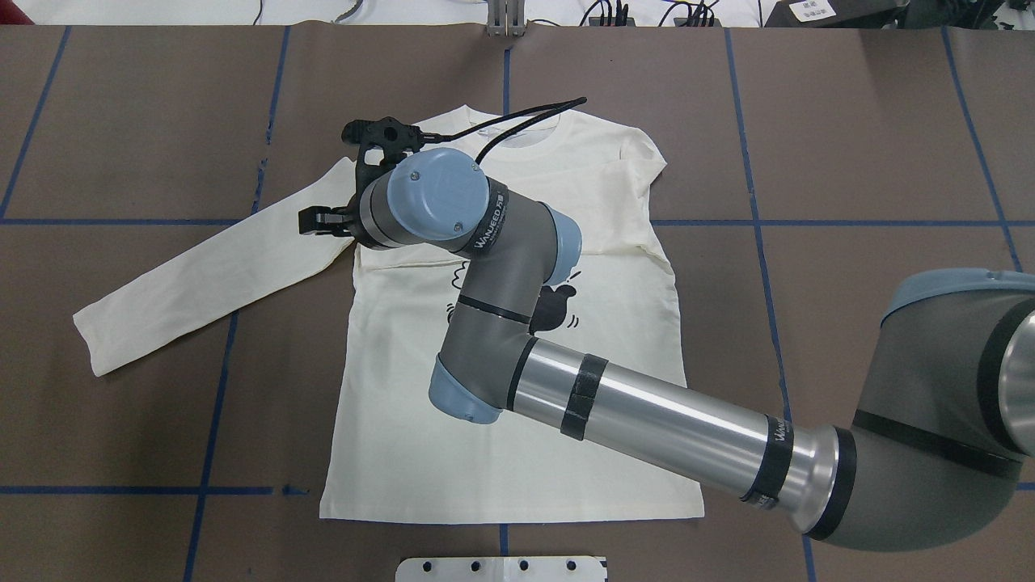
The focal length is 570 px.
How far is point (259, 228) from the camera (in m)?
0.889
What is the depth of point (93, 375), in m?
0.799
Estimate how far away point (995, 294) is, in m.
0.424
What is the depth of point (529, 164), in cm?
93.7
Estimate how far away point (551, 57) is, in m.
1.024
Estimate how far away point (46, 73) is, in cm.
98.8
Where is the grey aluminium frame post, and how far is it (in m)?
(505, 17), 0.986 m
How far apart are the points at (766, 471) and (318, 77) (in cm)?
92.5
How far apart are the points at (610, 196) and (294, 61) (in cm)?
61.2
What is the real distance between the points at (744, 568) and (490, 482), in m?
0.345
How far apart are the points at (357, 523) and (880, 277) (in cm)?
84.5
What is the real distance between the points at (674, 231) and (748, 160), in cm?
18.9
